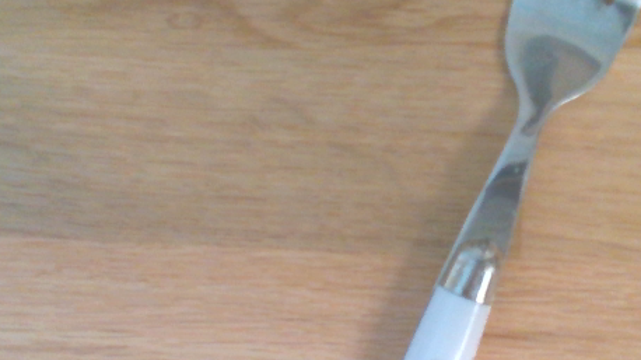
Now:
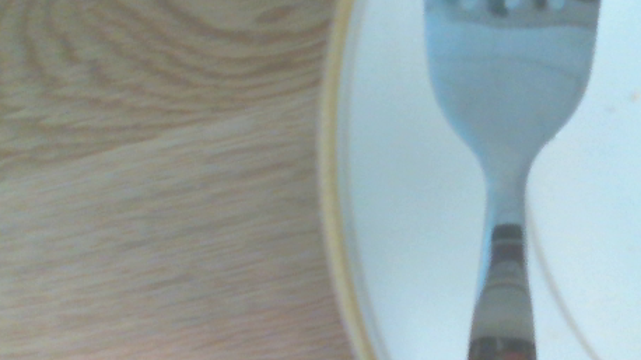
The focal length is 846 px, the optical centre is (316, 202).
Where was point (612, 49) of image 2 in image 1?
out of view
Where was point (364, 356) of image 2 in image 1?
out of view
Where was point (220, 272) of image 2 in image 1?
out of view
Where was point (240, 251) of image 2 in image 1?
out of view
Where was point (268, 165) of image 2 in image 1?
out of view
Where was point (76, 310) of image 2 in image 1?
out of view
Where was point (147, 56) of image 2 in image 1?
out of view
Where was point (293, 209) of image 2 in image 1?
out of view
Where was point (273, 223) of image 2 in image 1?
out of view
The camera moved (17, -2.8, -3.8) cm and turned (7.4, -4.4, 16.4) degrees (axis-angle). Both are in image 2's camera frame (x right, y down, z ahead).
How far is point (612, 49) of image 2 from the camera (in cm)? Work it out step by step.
Same point in image 1: out of view, so can't triangulate
Depth by eye: about 18.8 cm
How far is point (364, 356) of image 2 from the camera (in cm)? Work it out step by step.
Same point in image 1: out of view, so can't triangulate
Depth by eye: about 18.4 cm
